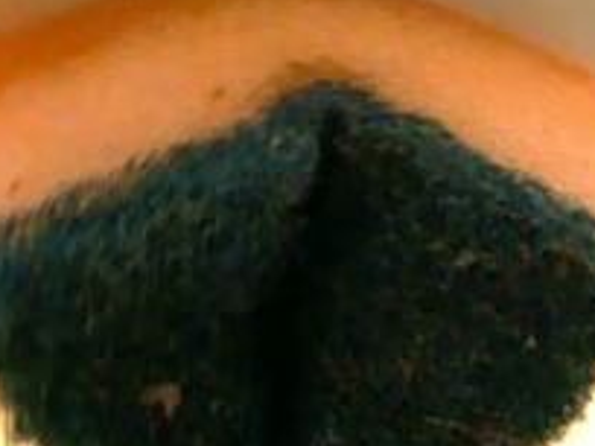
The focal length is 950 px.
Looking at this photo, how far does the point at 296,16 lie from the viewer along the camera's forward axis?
0.079 m

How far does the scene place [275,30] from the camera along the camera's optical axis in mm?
78

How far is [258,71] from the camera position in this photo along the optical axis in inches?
2.96

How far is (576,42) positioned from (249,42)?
3.4 centimetres

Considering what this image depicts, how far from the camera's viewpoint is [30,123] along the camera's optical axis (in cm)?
7.7

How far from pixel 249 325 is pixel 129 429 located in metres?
0.012

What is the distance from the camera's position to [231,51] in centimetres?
7.7

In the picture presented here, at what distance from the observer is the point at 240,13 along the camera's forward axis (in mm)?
79

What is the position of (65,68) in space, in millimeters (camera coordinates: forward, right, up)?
(78, -20, 13)

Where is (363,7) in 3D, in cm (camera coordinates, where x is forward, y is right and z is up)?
(8.2, 0.6, 1.9)

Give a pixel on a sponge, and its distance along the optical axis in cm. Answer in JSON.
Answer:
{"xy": [307, 298], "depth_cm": 7.2}

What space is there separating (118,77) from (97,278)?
0.018 m

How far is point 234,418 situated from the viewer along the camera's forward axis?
0.073m

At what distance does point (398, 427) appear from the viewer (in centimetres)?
7.3
